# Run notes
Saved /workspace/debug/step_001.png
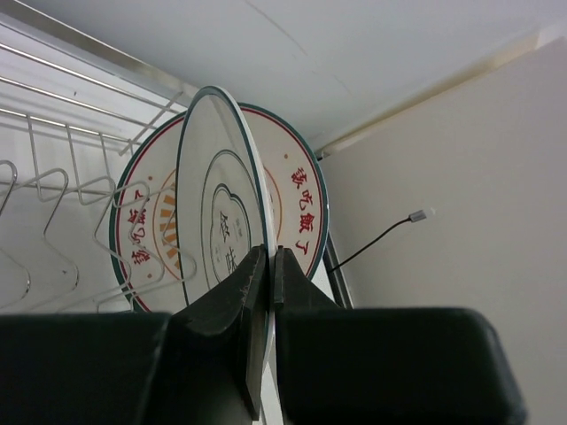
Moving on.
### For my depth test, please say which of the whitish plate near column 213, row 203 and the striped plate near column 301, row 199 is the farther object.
The striped plate

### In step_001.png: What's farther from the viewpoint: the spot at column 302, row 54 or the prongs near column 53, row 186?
The spot at column 302, row 54

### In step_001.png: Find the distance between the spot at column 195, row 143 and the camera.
8.2 inches

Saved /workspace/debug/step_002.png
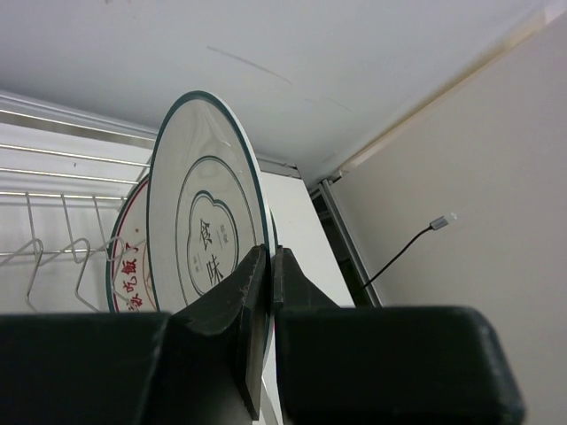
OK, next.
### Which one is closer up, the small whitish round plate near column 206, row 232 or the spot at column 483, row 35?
The small whitish round plate near column 206, row 232

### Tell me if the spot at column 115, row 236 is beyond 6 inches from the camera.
Yes

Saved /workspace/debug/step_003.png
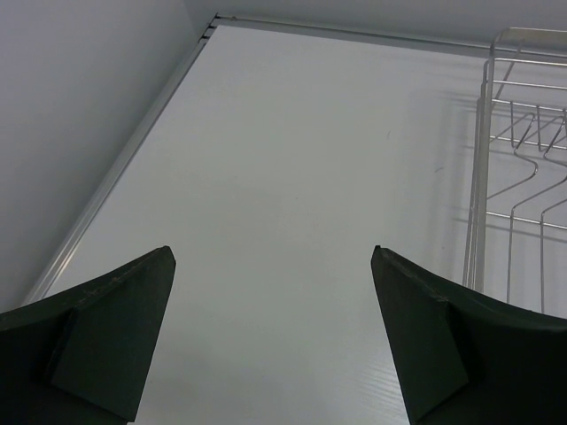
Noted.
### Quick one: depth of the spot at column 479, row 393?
2.7 inches

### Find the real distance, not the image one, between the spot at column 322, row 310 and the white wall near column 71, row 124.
17.7 inches

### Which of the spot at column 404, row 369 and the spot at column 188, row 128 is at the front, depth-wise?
The spot at column 404, row 369

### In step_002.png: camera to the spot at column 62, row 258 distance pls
13.6 inches

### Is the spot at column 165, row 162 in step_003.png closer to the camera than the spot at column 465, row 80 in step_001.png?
Yes

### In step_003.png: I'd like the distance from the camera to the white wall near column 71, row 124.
20.0 inches

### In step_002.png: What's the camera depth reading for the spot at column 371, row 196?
34.9 inches

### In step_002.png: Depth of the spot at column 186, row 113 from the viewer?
7.2 inches

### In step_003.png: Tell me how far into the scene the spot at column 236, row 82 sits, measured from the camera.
21.9 inches

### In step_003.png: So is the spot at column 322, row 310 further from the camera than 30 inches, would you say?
No

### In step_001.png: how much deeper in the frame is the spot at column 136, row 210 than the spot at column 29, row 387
11.5 inches

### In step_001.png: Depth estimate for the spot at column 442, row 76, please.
30.1 inches

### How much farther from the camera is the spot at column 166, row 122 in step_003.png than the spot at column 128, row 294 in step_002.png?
7.4 inches

